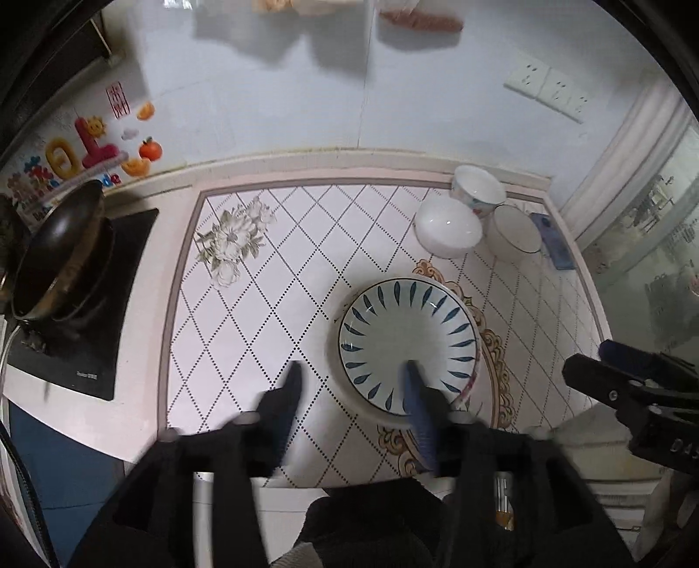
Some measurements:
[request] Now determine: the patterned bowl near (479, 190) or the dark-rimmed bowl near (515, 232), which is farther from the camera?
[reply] I'd go with the patterned bowl.
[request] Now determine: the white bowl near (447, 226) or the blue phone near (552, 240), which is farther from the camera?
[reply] I'd go with the blue phone.
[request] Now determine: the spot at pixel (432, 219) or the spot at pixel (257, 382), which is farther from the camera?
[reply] I'd go with the spot at pixel (432, 219).
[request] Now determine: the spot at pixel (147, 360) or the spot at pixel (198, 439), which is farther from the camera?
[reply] I'd go with the spot at pixel (147, 360).
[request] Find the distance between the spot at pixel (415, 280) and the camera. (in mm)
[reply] I'd say 360 millimetres.
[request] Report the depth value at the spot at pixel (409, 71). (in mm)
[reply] Estimated at 331 millimetres.
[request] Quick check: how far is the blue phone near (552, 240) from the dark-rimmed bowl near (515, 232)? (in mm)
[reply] Approximately 181 millimetres.
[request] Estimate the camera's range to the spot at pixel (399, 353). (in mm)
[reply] About 340 millimetres.
